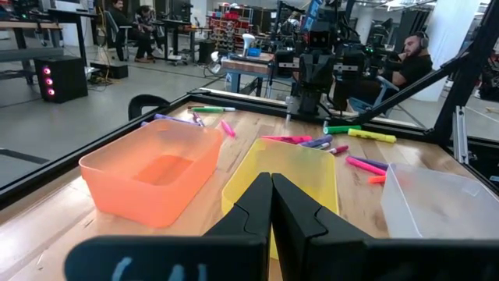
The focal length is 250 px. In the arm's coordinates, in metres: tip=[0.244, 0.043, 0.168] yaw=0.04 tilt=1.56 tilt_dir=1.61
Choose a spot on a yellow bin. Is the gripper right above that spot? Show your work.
Yellow bin: pixel (304, 163)
Spot straight below the gripper: below the image
Error right in the image ≈ 0.088 m
Error up in the image ≈ 0.285 m
Image right, in the arm's axes = (cos(yaw), sin(yaw)) = (cos(0.04), sin(0.04)) = (0.999, 0.040)
Image up, in the arm's axes = (-sin(yaw), cos(yaw)) = (-0.040, 0.999)
Move = error right × image right + error up × image up = 0.088 × (0.999, 0.040) + 0.285 × (-0.040, 0.999) = (0.077, 0.288) m
New position = tip + move = (0.244, 0.043) + (0.077, 0.288) = (0.321, 0.331) m
Distance to move = √(0.077² + 0.288²) = 0.298 m
Lined up (within 0.02 m)? 0.298 ≥ 0.02, so no
